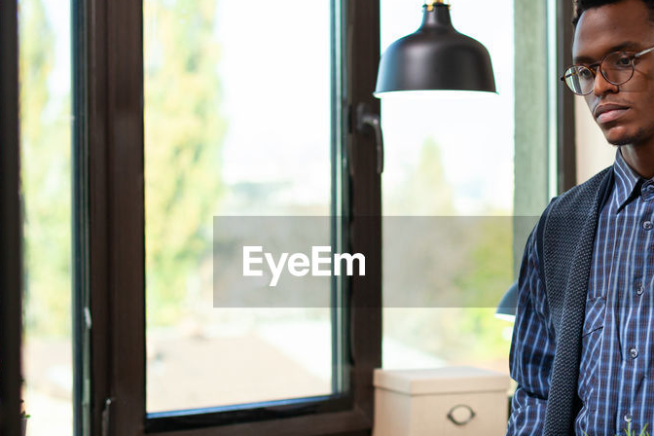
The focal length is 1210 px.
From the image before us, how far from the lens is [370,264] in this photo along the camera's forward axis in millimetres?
2971

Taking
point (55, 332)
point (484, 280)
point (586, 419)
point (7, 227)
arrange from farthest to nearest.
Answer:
1. point (484, 280)
2. point (55, 332)
3. point (586, 419)
4. point (7, 227)

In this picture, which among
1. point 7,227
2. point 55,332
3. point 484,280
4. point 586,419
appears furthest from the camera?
point 484,280

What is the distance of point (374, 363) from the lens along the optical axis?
2976 millimetres

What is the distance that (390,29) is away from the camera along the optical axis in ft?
9.95

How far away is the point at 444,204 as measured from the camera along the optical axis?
3.12 metres

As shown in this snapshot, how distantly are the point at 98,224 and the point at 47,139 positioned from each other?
204 millimetres

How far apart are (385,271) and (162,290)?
61cm

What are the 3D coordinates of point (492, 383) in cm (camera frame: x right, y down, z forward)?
(40, 40, 287)

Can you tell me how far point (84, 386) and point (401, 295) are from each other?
86cm

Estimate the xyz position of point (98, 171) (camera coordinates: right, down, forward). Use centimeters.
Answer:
(-48, -10, 259)

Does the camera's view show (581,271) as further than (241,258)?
No

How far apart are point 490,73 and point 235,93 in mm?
648

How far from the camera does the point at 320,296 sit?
2.94 meters

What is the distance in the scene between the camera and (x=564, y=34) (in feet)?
10.8

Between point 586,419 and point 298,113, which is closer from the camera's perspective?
point 586,419

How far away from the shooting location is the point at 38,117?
2550 millimetres

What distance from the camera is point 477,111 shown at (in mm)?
3172

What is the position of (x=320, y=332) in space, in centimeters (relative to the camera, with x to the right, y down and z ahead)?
(-2, 28, 294)

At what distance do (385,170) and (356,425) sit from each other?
0.64 meters

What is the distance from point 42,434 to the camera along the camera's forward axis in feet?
8.31

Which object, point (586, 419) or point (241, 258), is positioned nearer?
point (586, 419)

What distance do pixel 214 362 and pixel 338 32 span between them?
33.5 inches
